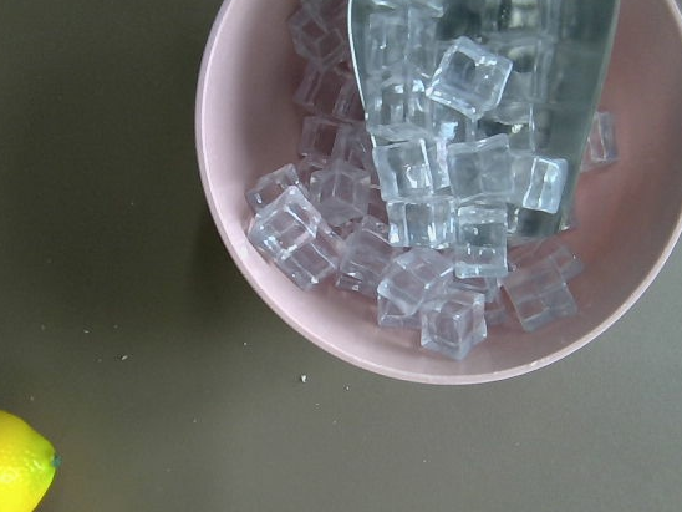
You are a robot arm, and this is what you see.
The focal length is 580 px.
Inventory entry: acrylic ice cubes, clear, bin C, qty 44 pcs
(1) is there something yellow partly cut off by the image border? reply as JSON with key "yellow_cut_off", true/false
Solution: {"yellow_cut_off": true}
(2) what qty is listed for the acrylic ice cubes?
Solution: 44 pcs
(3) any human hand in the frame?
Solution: No, none visible.
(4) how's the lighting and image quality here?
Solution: Soft, somewhat dim light with a slightly grainy image, but the main objects are clear enough to make out.
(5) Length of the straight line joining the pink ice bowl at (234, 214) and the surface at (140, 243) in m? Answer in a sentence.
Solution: The segment joining the pink ice bowl at (234, 214) and the surface at (140, 243) has a length of 0.101 m.
